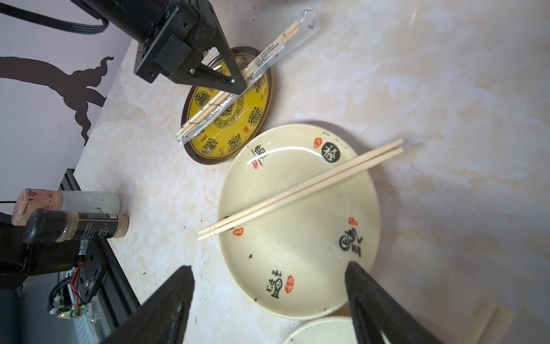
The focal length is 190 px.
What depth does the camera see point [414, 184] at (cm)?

14.1 centimeters, roughly.

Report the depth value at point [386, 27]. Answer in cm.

Approximately 17.8 centimeters.

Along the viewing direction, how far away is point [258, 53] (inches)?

9.3 inches from the camera.

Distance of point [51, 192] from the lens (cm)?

28.6 centimeters.

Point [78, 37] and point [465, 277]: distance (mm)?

812 millimeters or so.

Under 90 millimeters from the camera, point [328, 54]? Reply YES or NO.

NO

